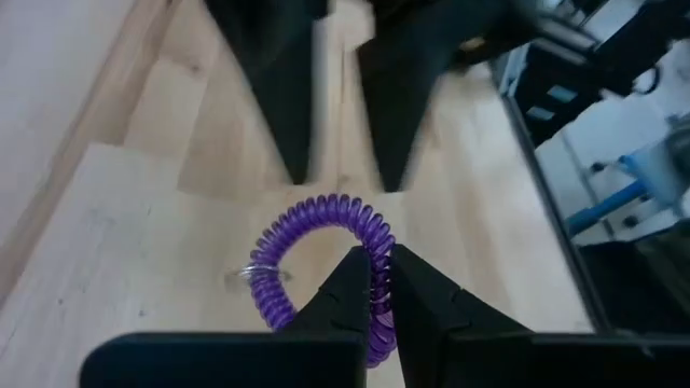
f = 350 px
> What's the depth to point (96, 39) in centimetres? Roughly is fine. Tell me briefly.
Close to 21cm.
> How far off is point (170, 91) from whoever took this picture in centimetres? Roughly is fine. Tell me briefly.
Roughly 21cm.
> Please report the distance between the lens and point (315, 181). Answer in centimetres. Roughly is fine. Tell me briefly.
I'd estimate 21cm.
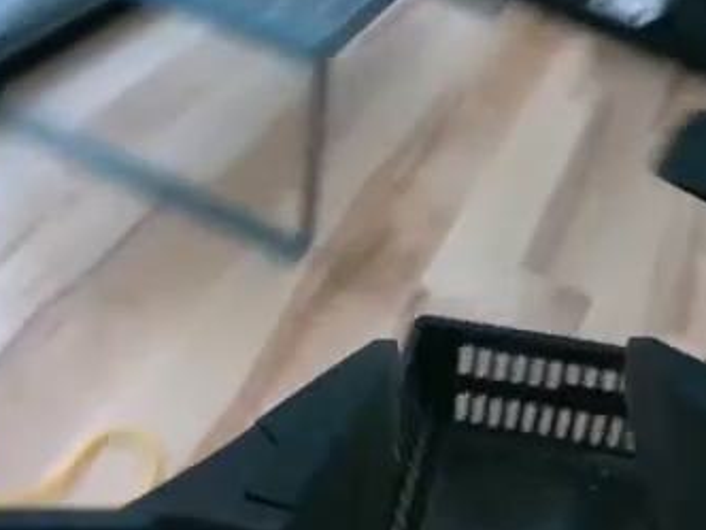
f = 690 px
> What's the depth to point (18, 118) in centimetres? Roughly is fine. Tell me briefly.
Close to 42cm.
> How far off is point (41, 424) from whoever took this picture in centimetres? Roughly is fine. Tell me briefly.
Roughly 30cm.
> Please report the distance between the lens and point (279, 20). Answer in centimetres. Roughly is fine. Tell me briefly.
I'd estimate 27cm.
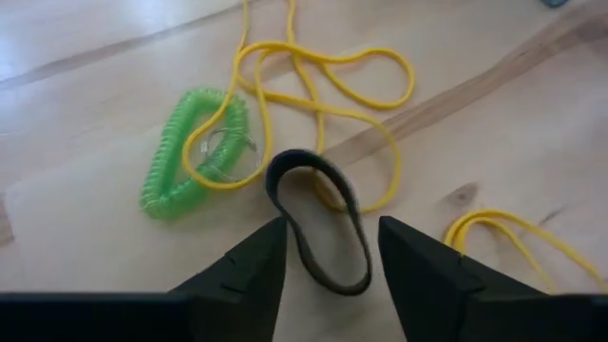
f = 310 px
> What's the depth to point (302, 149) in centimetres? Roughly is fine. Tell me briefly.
Close to 12cm.
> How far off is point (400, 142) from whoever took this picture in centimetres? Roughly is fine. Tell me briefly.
Roughly 14cm.
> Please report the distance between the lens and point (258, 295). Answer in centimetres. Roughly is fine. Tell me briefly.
I'd estimate 7cm.
